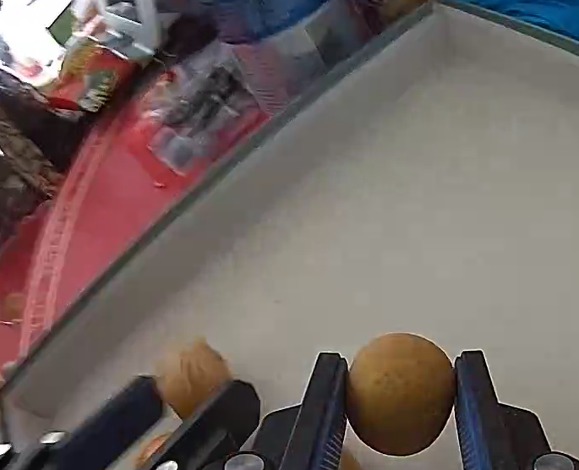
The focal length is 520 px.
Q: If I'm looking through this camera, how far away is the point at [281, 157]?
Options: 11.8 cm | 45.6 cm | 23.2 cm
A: 23.2 cm
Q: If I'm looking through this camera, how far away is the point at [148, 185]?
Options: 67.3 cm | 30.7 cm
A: 30.7 cm
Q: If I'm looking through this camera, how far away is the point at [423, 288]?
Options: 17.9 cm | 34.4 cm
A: 17.9 cm
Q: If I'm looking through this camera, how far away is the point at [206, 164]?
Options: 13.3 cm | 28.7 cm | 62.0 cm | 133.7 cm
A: 28.7 cm
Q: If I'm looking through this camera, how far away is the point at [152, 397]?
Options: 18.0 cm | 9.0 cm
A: 18.0 cm
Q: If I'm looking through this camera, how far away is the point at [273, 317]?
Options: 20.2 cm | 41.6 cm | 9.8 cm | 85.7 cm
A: 20.2 cm
